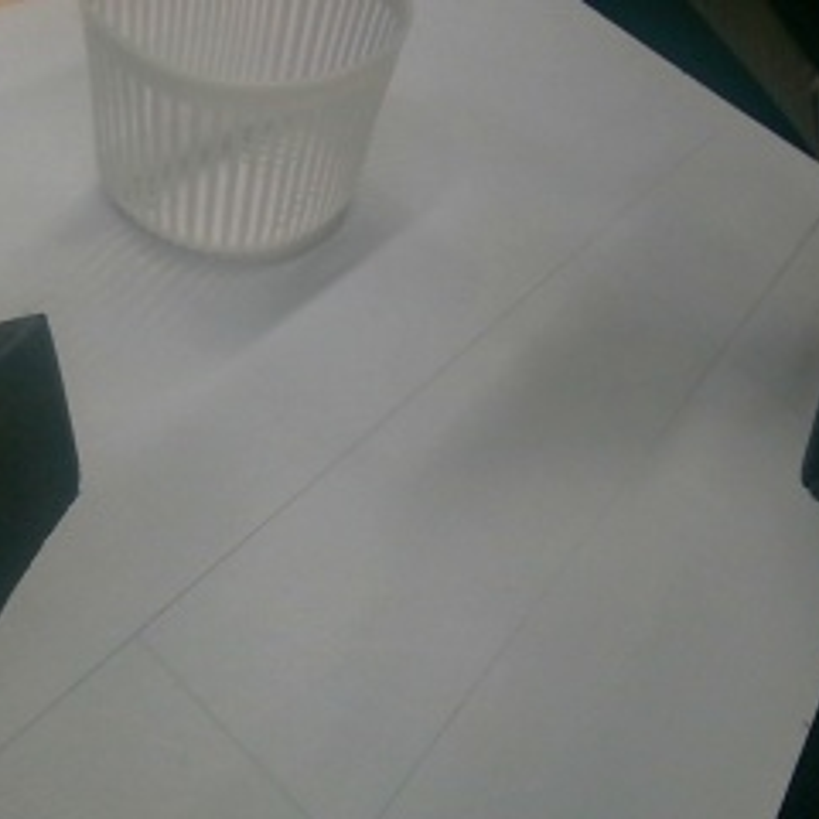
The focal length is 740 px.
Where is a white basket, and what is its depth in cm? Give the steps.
Position in the image: (243, 145)
Endpoints: (97, 129), (370, 129)
Size in pixels = 370 - 97 = 273 px
Actual size ≈ 10.9 cm
Depth = focal length × actual size / size in pixels = 740 × 10.9 / 273 = 29.5 cm
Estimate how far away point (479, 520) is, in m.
0.292
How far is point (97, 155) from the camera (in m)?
0.317
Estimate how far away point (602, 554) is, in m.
0.300
